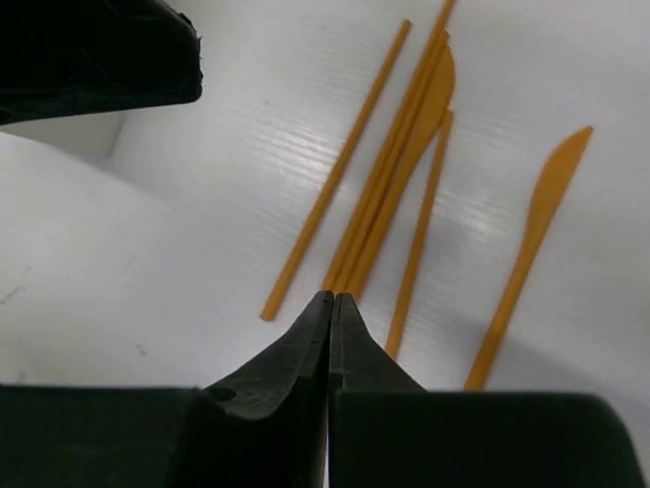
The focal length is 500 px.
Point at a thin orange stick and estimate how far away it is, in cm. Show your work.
Location: (323, 199)
Endpoints: (265, 320), (408, 22)
Size in the image = √((408 - 265)² + (320 - 22)²) = 331 px
Physical size ≈ 18.8 cm
Distance from the camera = focal length · physical size / size in the image = 500 · 18.8 / 331 = 28.4 cm
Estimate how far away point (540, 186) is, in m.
0.248
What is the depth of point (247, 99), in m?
0.307
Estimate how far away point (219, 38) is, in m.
0.317
